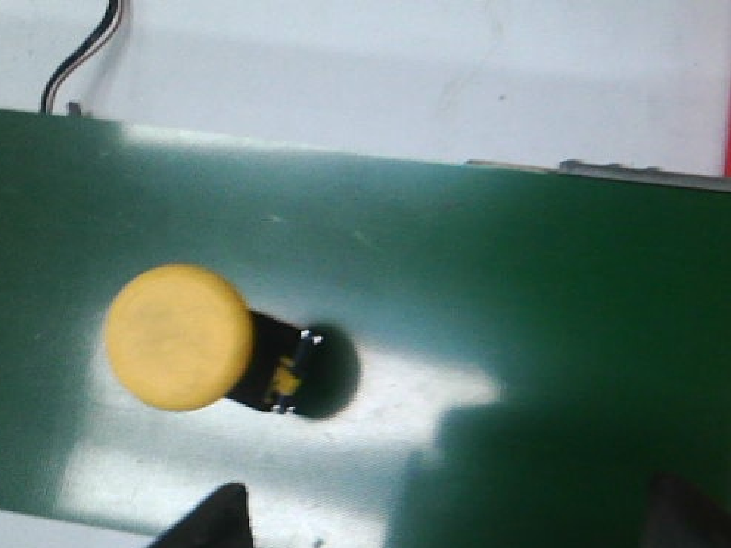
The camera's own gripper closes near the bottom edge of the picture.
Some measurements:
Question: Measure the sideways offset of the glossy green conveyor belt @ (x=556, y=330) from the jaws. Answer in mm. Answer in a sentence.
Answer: Relative to the jaws, the side-to-side position of the glossy green conveyor belt @ (x=556, y=330) is 35 mm right.

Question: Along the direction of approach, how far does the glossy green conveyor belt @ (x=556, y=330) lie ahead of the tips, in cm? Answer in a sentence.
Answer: Projected onto the approach axis, the distance from the fingertips to the glossy green conveyor belt @ (x=556, y=330) comes to 13.7 cm.

